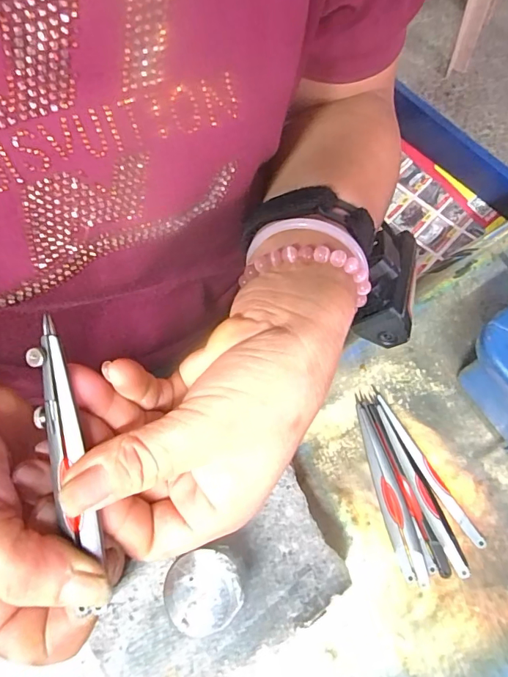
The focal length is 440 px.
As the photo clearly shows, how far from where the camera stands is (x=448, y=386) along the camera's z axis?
11.15 inches

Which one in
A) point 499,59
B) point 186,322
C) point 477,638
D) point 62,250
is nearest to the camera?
point 62,250

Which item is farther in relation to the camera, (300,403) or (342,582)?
(342,582)

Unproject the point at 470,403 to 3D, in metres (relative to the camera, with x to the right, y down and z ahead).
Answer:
(0.139, 0.042, 0.279)

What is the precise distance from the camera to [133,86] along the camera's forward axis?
0.568ft

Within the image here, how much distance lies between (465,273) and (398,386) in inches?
3.94

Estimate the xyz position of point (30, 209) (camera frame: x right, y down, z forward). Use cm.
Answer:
(-9.4, -5.4, 18.7)

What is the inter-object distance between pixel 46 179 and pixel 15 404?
3.85 inches

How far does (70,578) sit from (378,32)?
0.287 m

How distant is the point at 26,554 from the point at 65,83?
166 millimetres

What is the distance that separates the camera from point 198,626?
0.609 ft

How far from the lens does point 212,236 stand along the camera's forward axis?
255mm

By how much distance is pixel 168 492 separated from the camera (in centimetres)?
18.5

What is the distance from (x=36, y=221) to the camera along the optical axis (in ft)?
0.626

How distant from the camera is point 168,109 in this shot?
18.1 centimetres

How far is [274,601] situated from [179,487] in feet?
0.264

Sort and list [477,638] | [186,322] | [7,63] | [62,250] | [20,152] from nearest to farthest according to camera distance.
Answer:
[7,63], [20,152], [62,250], [477,638], [186,322]

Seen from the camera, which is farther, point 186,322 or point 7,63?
point 186,322

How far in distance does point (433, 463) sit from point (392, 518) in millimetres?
43

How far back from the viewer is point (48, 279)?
204 millimetres

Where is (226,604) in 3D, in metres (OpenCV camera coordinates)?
(-0.012, 0.116, 0.189)

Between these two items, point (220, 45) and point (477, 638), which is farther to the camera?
point (477, 638)

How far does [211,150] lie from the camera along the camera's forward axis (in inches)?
7.78
